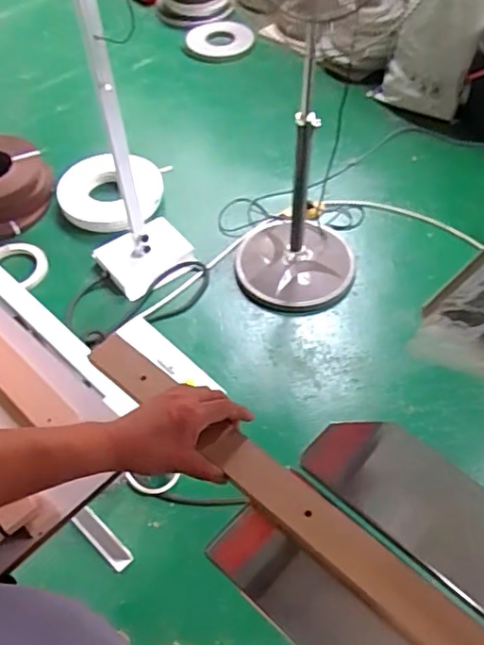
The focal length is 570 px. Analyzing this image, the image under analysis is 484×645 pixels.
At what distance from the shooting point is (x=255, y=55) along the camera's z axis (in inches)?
100.65

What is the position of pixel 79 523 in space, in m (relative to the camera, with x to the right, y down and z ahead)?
(-0.427, 0.530, 1.444)

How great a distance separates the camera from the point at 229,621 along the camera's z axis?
1.348m

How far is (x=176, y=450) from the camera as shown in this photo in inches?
22.72

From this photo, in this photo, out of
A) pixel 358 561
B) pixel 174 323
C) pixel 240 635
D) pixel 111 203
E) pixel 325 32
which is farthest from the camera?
pixel 325 32

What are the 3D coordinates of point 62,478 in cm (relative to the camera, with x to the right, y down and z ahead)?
(-17.4, 15.3, 53.9)

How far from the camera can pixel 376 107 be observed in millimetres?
2477

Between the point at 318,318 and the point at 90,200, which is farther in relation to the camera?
the point at 90,200

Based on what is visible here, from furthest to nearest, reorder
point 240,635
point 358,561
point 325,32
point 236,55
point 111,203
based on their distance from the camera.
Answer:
point 236,55, point 325,32, point 111,203, point 240,635, point 358,561

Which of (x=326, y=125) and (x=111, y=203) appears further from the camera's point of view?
(x=326, y=125)

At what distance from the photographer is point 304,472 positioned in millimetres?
618

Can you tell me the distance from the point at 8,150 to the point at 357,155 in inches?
51.57

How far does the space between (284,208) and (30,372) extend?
4.678 ft

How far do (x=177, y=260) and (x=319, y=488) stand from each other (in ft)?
4.797

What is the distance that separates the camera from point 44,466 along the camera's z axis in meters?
0.518

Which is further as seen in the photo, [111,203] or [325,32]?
[325,32]

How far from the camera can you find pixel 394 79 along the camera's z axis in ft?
8.044

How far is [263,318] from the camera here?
6.227 ft

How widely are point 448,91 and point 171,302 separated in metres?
1.483

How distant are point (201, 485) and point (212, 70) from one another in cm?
191.7

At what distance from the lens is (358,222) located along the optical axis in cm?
217.2

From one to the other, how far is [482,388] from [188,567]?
101.1cm

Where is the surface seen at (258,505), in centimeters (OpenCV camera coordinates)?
(1.7, 19.7, 58.9)
